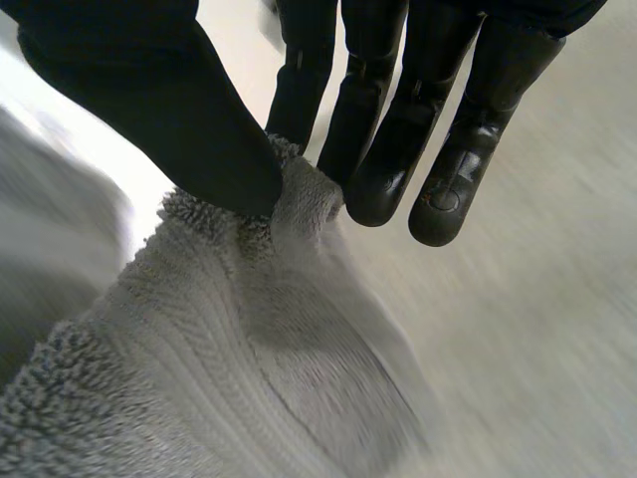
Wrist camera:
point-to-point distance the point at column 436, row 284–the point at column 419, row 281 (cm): 3.0
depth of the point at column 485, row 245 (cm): 68.5
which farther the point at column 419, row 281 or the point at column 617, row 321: point at column 419, row 281
